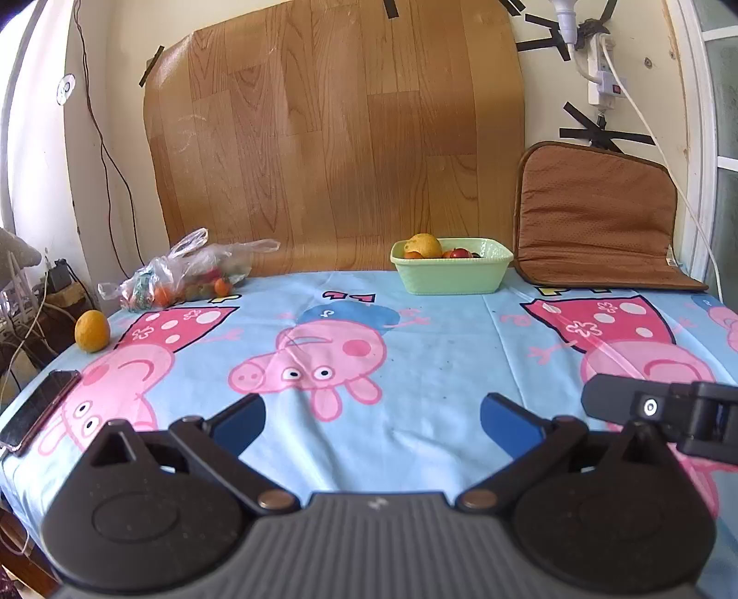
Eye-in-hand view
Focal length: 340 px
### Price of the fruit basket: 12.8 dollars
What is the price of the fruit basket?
The fruit basket costs 12.8 dollars.

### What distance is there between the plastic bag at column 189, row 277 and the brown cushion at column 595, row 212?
0.726 meters

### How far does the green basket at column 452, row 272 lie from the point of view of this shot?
0.441 meters

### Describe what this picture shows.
A black gripper faces a table covered with a blue cartoon-pig cloth, with fruit, a bag of produce and a phone on it, in front of a wood-patterned panel.

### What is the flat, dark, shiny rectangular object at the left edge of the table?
It is a smartphone.

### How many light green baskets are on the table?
There is one light green basket.

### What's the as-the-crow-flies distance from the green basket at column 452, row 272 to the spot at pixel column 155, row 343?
0.414 meters

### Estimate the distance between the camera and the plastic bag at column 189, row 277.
0.515 meters

